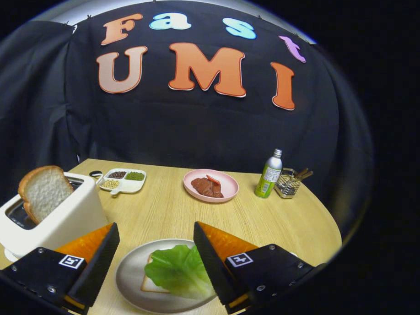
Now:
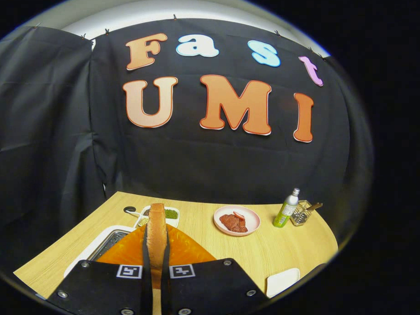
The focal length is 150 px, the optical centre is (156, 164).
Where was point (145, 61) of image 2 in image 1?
[119, 36]
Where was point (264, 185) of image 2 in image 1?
[243, 151]
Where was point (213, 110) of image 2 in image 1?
[182, 72]
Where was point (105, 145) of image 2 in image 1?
[78, 115]
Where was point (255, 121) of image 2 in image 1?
[228, 83]
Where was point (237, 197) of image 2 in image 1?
[214, 163]
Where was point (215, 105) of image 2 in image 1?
[184, 68]
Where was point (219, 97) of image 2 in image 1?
[189, 61]
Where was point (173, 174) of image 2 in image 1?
[144, 139]
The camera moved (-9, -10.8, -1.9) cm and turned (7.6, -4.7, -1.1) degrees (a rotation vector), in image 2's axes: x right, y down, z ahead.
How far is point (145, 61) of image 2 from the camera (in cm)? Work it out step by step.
Match in image 1: (119, 36)
Lens distortion: too large to triangulate
Depth by eye ≈ 65.3 cm
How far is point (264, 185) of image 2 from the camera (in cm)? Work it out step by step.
Match in image 1: (243, 151)
Lens distortion: too large to triangulate
Depth by eye ≈ 64.3 cm
